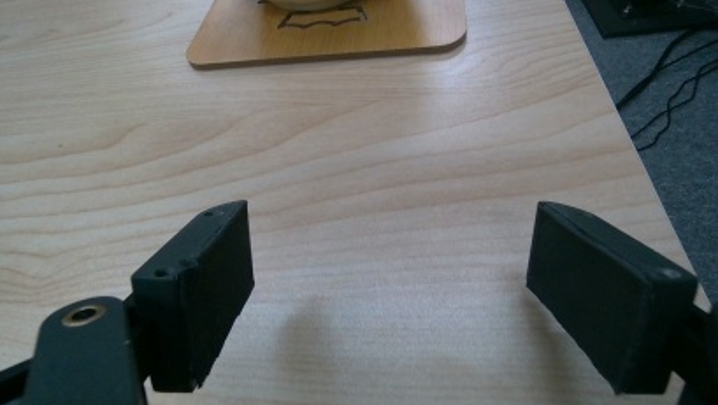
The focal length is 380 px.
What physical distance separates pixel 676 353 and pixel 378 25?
0.556ft

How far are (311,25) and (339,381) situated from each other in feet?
0.543

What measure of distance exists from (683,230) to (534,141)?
2.904 feet

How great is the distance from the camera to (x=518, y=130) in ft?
0.457

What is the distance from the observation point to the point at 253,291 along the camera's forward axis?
0.396ft

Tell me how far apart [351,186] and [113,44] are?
185mm

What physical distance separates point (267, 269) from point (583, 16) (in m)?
1.422

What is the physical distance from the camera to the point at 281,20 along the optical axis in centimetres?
19.9

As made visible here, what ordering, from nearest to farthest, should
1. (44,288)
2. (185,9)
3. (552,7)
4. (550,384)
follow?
(550,384), (44,288), (552,7), (185,9)

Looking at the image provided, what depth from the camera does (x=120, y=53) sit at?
214 mm

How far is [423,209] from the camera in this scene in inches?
5.02

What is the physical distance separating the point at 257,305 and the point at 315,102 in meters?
0.089

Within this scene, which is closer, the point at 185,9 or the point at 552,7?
the point at 552,7

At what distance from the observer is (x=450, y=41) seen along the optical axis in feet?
0.552

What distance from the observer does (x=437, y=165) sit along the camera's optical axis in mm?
137

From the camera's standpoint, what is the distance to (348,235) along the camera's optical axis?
12.6cm

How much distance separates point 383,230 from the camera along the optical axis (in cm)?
12.6

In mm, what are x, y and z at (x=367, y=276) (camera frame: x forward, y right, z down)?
(118, 3, 23)

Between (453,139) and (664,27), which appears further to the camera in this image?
(664,27)

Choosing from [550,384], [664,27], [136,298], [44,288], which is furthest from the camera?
[664,27]

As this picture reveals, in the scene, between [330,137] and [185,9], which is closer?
[330,137]

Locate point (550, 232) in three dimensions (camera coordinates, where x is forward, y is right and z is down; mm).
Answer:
(82, 41, 6)

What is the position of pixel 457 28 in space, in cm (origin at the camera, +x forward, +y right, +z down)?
(17.2, 4.5, -7.9)
